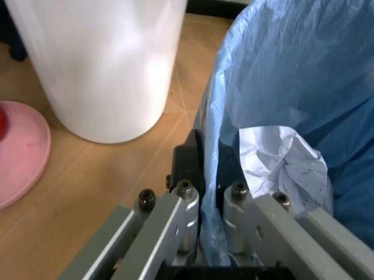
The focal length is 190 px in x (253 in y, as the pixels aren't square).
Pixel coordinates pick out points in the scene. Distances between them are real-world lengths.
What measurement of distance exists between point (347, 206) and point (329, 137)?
0.06 m

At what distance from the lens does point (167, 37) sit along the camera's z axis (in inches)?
13.33

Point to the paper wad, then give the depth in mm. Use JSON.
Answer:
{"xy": [281, 166], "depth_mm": 220}

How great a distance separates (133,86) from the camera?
377 mm

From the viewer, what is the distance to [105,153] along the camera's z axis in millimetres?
467

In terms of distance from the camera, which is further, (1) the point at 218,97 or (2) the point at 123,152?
(2) the point at 123,152

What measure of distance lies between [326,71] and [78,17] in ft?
1.07

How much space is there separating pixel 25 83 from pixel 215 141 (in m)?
0.60

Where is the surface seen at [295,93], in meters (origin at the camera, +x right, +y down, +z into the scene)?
(0.110, -0.037, 0.189)

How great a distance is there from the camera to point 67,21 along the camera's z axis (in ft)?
0.95

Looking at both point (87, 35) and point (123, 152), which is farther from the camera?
point (123, 152)

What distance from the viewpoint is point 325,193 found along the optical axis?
0.20m

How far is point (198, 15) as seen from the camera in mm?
867

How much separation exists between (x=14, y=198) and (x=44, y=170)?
6.4 centimetres

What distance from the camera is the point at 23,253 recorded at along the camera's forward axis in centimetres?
34.6

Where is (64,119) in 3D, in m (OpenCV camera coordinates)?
(-0.290, -0.040, 0.443)

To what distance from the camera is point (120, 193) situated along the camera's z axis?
0.43 meters

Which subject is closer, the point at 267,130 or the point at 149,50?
the point at 267,130
